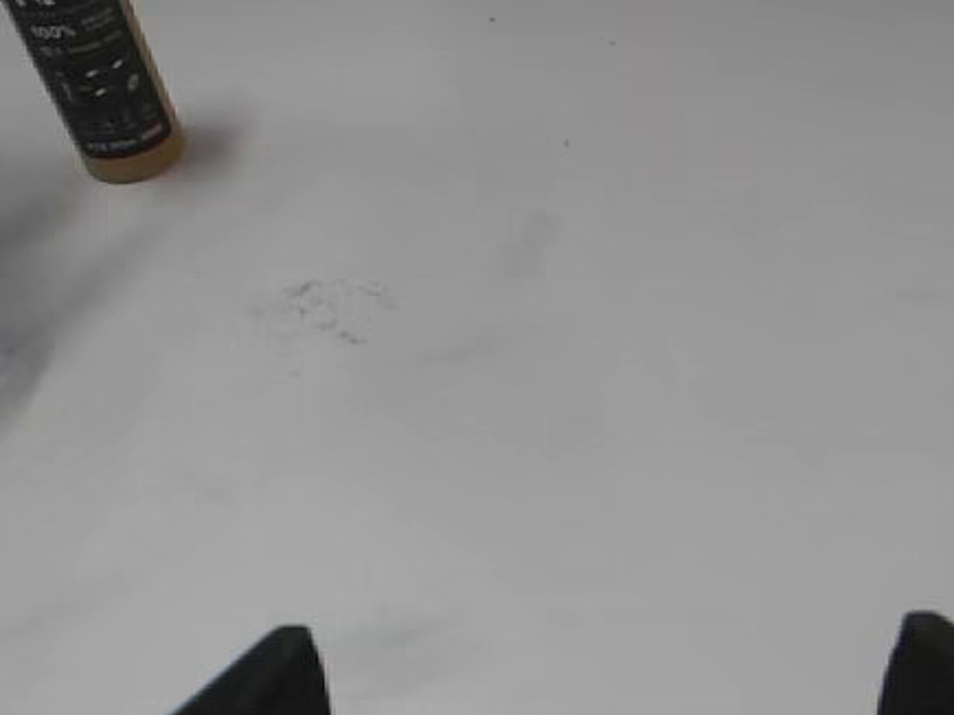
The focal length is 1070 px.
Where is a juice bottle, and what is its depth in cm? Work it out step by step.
Position in the image: (104, 91)
Opposite edges: (53, 100), (149, 52)
Size in pixels = √((149 − 53)² + (100 − 52)²) = 107 px
Actual size ≈ 4.8 cm
Depth = focal length × actual size ÷ size in pixels = 1070 × 4.8 ÷ 107 = 48.0 cm
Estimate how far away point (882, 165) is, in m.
0.531
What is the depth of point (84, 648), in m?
0.372
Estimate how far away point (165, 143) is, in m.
0.529
